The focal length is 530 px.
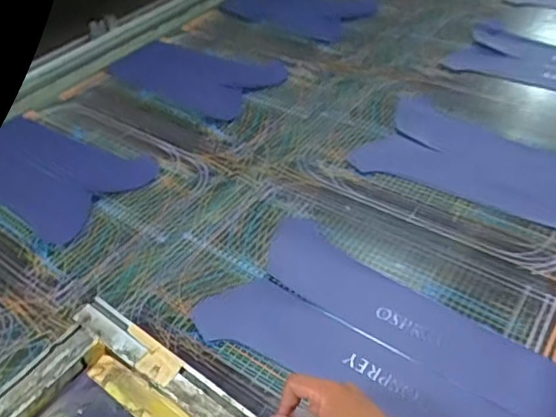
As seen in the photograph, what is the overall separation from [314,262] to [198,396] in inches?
9.71

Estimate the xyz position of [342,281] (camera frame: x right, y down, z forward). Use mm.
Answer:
(87, 98, 711)

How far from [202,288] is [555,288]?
471mm

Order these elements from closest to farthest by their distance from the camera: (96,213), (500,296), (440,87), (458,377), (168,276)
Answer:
1. (458,377)
2. (500,296)
3. (168,276)
4. (96,213)
5. (440,87)

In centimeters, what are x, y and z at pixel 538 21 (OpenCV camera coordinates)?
(59.3, -42.6, 120.6)

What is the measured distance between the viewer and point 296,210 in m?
0.837

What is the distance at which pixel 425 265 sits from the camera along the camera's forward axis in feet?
2.406

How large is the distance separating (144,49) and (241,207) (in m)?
0.610

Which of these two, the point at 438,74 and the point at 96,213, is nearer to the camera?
the point at 96,213

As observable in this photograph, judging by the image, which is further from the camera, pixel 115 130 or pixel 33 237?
pixel 115 130

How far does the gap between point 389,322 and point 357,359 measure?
70 millimetres

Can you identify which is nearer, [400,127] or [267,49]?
[400,127]

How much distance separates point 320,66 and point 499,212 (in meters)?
0.533

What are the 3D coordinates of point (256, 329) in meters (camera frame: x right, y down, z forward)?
(-0.028, 0.154, 0.672)

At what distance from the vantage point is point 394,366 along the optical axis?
2.063ft

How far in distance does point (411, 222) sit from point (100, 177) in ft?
1.761

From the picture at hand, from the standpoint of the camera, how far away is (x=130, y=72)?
1177 millimetres

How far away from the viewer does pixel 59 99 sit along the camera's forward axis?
113.0cm

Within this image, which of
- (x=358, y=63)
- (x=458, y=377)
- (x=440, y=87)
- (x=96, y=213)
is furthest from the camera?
(x=358, y=63)

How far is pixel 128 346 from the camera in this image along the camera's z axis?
584 mm

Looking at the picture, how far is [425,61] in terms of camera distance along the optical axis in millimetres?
1082

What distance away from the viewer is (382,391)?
614 millimetres

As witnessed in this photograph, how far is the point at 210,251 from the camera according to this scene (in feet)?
2.581
